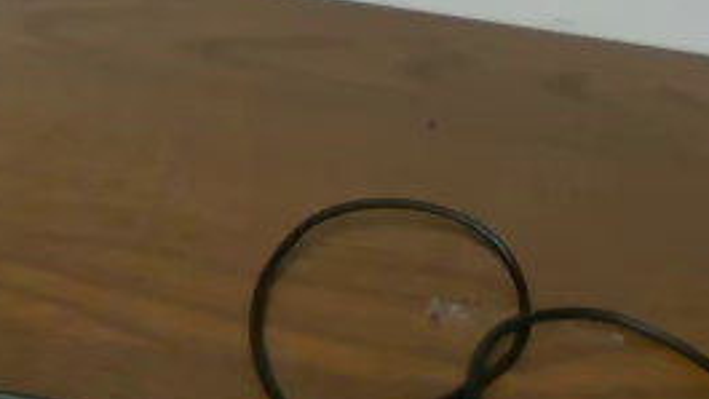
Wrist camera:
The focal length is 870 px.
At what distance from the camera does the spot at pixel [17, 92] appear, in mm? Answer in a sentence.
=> The z-distance from the camera to the spot at pixel [17, 92] is 455 mm.
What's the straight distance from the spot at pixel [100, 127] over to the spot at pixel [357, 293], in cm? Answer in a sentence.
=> The real-world distance between the spot at pixel [100, 127] and the spot at pixel [357, 293] is approximately 16.8 cm.
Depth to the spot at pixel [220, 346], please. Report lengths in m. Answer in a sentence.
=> From the lens, the spot at pixel [220, 346] is about 0.330 m away.
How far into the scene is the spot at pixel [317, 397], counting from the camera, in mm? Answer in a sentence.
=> The spot at pixel [317, 397] has a depth from the camera of 317 mm.
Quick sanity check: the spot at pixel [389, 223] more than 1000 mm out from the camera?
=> Nope
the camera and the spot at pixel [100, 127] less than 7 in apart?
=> Nope
